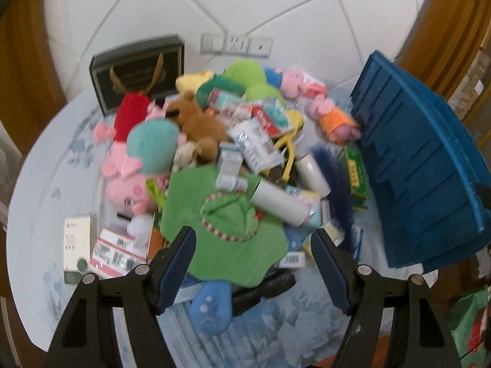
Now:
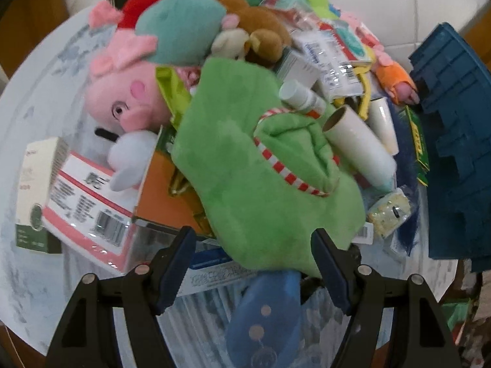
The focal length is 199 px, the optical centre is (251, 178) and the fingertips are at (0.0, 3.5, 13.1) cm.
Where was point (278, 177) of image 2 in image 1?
[213, 235]
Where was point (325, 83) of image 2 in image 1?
[252, 164]
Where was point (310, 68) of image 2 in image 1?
[233, 161]
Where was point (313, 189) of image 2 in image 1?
[234, 238]
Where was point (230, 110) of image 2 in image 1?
[185, 203]
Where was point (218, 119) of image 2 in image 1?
[179, 209]
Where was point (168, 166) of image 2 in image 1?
[160, 235]
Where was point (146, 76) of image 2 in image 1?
[141, 183]
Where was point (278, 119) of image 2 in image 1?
[213, 202]
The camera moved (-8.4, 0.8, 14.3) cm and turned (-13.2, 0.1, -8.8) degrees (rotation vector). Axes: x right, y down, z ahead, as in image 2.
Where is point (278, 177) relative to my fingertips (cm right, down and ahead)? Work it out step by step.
Same point in image 1: (213, 235)
Lens distortion: small
Corrected for the turn = (213, 235) rotated by (13.2, -0.1, 8.8) degrees = (209, 182)
Shift in x = 209 - 278 = -69 px
Pixels from centre = 209 - 251 = -42 px
Depth = (focal length * move right - pixels from centre * move ahead) / shift = (199 * (-8.4) - (-42) * 14.3) / (-69) = (-1671.6 - (-600.6)) / (-69) = -1071 / (-69) = 15.5 cm
Right of the camera = (x - centre x) * depth / focal length = (278 - 251) * 15.5 / 199 = 2.1 cm
Down from the camera = (y - centre y) * depth / focal length = (177 - 178) * 15.5 / 199 = -0.1 cm
From the fingertips = (right, down, depth) - fingertips = (2.1, -0.1, 15.5) - (0.0, 3.5, 13.1) = (2.1, -3.6, 2.4) cm
Would the fingertips close on that exact spot? no
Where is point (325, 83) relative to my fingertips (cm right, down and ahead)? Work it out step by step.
Same point in image 1: (252, 164)
Lens distortion: too large to triangulate
Depth: about 22.4 cm
Right of the camera: about 9.5 cm
Down from the camera: about -12.2 cm
From the fingertips = (right, down, depth) - fingertips = (9.5, -12.2, 22.4) - (0.0, 3.5, 13.1) = (9.5, -15.7, 9.3) cm
Would the fingertips close on that exact spot? no
